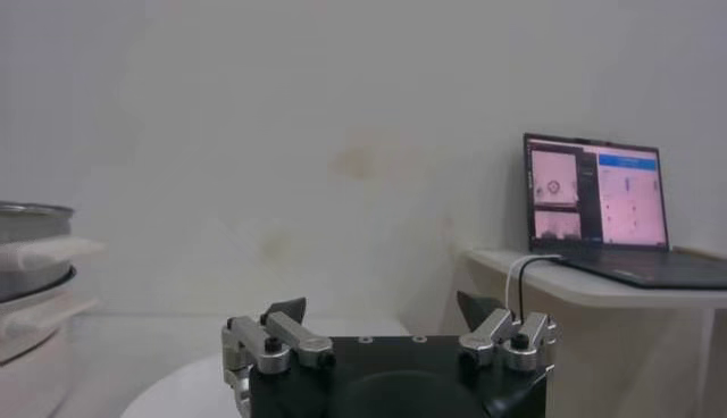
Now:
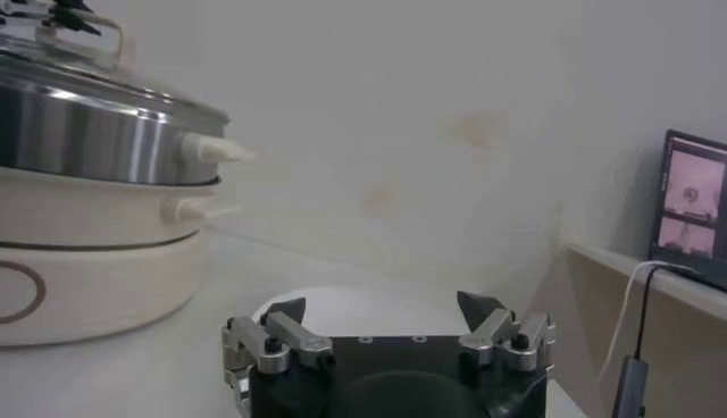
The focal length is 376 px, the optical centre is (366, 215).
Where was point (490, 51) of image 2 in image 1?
[353, 89]
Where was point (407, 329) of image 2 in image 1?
hidden
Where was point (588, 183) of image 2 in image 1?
[469, 192]
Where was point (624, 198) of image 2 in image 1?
[503, 199]
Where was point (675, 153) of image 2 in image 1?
[534, 153]
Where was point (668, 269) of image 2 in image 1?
[543, 259]
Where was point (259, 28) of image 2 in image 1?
[119, 102]
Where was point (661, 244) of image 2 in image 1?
[538, 236]
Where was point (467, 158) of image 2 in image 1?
[353, 191]
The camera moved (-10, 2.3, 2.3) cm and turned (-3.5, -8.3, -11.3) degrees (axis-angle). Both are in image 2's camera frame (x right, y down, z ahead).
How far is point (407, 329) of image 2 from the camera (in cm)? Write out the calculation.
Match in image 1: hidden, so can't triangulate
Depth by eye ≈ 50.6 cm
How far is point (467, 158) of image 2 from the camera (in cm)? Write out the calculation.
Match in image 1: (353, 191)
Lens distortion: small
Without the rotation = (353, 191) rotated by (3.5, 8.3, 11.3) degrees = (415, 171)
Disparity in x = 415 − 467 = -52 px
Pixels from centre = 415 − 366 = 49 px
Depth = (focal length × move right − pixels from centre × move ahead) / disparity = (376 × (-10) − 49 × 2.3) / (-52) = (-3760 − 112.7) / (-52) = -3872.7 / (-52) = 74.5 cm
